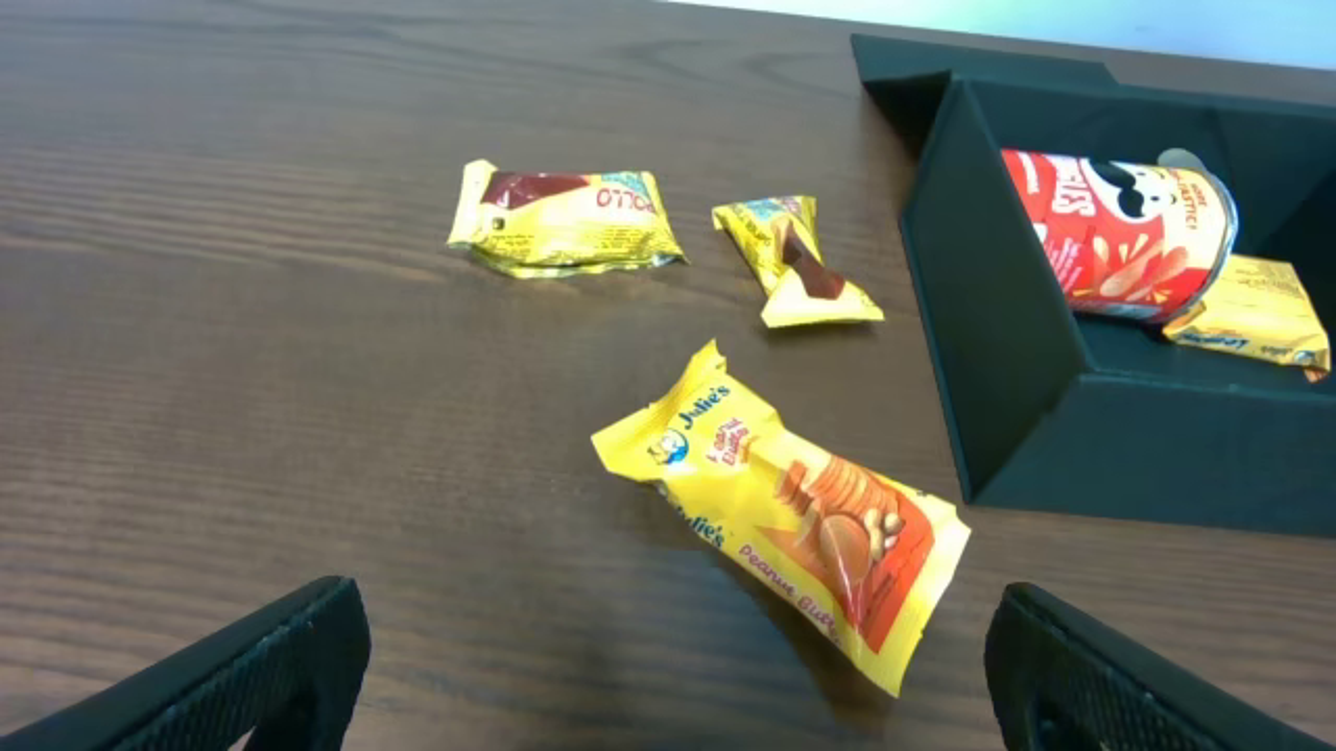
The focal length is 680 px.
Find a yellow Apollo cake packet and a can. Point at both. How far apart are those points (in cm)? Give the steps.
Yellow Apollo cake packet: pixel (545, 222), depth ≈ 29.9 cm
Can: pixel (1134, 222), depth ≈ 27.1 cm
Offset across the image ≈ 24.2 cm
Depth offset = 29.9 − 27.1 = 2.8 cm
Total distance = √(offset across the image² + depth offset²) = √(24.2² + 2.8²) = 24.4 cm
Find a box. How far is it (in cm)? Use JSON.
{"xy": [1111, 424], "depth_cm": 20.8}
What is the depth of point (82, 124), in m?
0.37
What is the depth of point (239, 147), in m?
0.37
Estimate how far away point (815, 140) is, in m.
0.42
